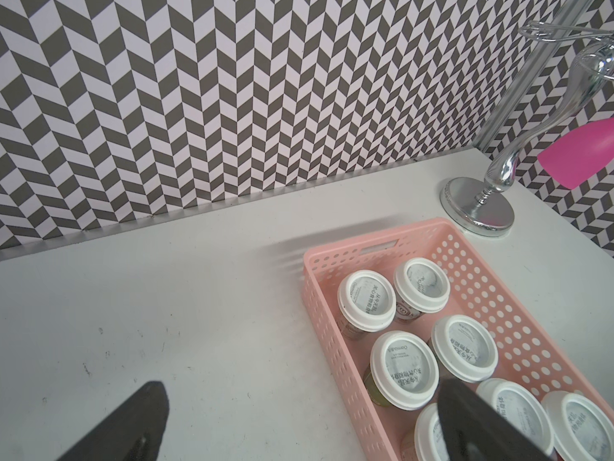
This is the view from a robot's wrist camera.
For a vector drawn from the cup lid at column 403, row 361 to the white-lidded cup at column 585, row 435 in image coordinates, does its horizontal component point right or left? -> right
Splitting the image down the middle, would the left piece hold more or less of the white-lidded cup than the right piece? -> less
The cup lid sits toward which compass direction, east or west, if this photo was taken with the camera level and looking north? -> east
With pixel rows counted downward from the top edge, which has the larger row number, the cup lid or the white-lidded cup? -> the white-lidded cup
